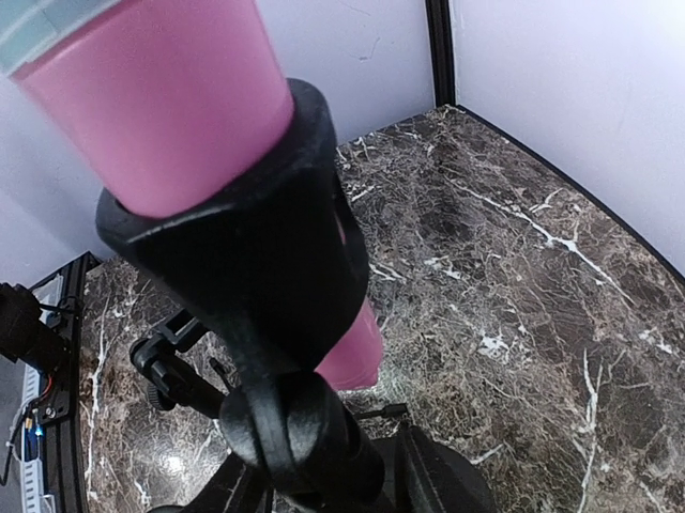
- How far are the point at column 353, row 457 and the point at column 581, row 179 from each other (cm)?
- I get 52 centimetres.
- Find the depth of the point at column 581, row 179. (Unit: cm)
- 43 centimetres, roughly.
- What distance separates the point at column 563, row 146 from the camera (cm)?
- That's 43 centimetres.
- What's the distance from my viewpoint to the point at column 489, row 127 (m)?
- I'd estimate 0.53 metres.
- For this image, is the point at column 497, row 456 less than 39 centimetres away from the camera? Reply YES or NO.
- YES.
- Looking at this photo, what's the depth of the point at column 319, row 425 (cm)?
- Around 6 centimetres.
